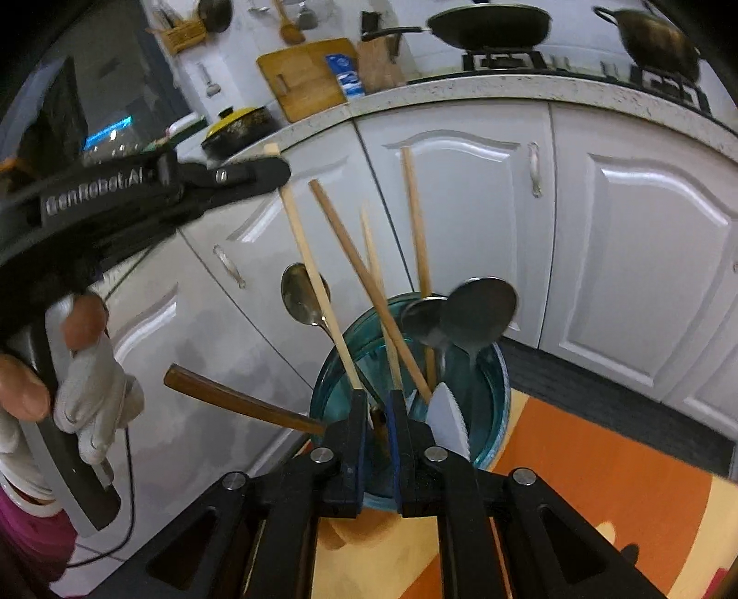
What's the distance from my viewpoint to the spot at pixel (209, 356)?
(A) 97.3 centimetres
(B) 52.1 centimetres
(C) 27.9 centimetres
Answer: B
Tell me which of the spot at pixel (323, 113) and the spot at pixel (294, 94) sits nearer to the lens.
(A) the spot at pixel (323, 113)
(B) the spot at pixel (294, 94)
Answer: A
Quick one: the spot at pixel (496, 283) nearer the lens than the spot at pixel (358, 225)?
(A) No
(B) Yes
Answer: B
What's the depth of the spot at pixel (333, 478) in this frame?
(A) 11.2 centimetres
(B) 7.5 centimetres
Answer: B
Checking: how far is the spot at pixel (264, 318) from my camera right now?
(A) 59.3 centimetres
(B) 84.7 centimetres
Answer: A
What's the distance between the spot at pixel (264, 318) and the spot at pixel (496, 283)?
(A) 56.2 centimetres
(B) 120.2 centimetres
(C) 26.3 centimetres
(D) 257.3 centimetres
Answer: A
